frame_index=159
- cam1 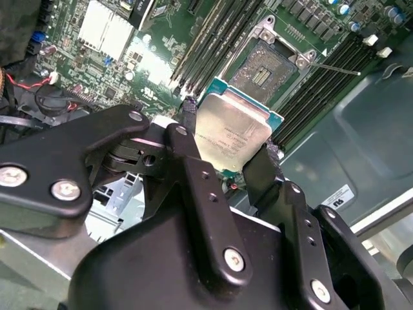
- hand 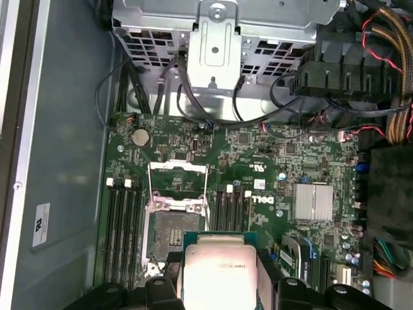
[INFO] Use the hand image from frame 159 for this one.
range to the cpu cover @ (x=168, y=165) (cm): 30.4
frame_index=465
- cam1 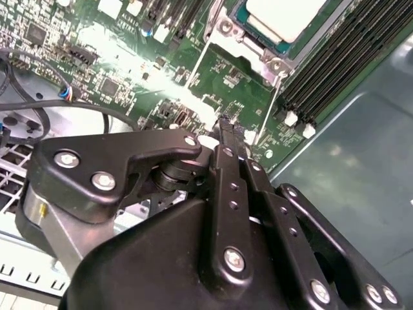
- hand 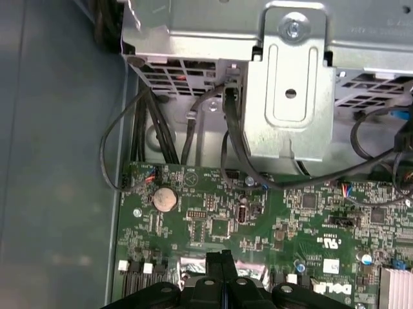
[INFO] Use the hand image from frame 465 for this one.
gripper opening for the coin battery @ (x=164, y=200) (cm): 2.2
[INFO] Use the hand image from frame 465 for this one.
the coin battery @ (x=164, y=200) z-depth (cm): 21.6
